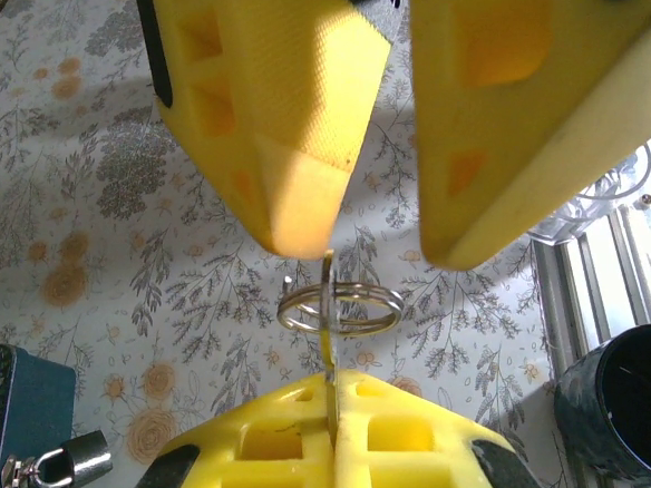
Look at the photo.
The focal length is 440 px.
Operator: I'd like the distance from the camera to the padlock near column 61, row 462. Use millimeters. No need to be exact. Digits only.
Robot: 314
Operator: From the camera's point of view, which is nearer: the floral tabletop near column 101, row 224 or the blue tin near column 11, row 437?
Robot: blue tin
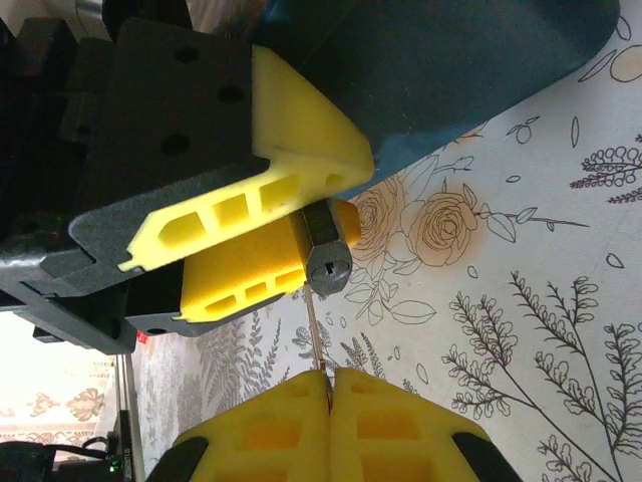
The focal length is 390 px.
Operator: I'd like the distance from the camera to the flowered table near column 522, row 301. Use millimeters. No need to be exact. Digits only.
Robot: 105
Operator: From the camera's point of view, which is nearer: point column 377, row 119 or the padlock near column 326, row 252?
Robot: padlock near column 326, row 252
